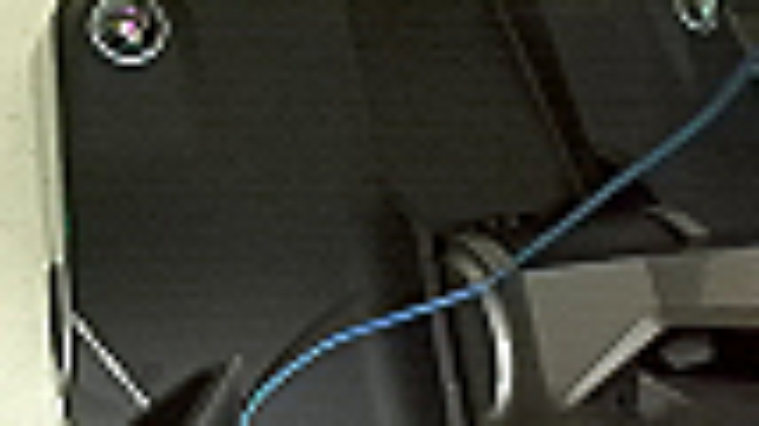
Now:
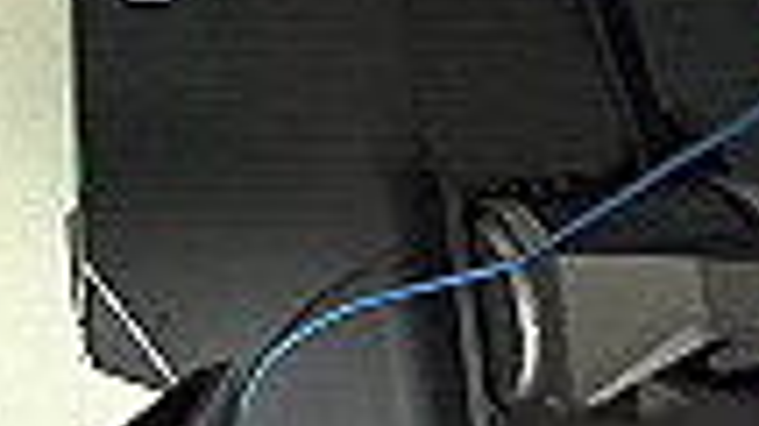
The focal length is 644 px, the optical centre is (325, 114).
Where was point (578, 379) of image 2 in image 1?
[551, 382]
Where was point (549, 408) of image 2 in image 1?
[525, 420]
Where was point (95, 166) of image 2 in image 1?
[81, 220]
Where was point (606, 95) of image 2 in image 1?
[545, 141]
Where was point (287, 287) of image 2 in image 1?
[272, 328]
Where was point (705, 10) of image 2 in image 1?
[622, 64]
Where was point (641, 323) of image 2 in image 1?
[603, 324]
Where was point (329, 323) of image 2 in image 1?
[314, 358]
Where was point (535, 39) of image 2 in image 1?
[480, 92]
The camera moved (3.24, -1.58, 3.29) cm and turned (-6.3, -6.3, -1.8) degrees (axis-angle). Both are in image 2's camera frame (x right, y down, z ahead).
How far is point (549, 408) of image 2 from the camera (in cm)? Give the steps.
Match in image 1: (525, 420)
Lens distortion: small
Corrected for the turn = (525, 420) rotated by (6.3, 6.3, 1.8) degrees = (586, 354)
Disparity in y = 354 - 408 = -54 px
Pixels from centre = 354 - 114 = 240 px
Depth = (focal length * move down - pixels from centre * move ahead) / disparity = (644 * (-1.58) - 240 * 3.29) / (-54) = (-1017.52 - 789.6) / (-54) = -1807.12 / (-54) = 33.5 cm
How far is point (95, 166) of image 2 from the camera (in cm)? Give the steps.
Match in image 1: (81, 220)
Lens distortion: small
Corrected for the turn = (81, 220) rotated by (6.3, 6.3, 1.8) degrees = (159, 140)
Disparity in x = 159 - 95 = 64 px
Pixels from centre = 159 - 325 = -166 px
Depth = (focal length * move right - pixels from centre * move ahead) / disparity = (644 * 3.24 - (-166) * 3.29) / 64 = (2086.56 - (-546.14)) / 64 = 2632.7 / 64 = 41.1 cm
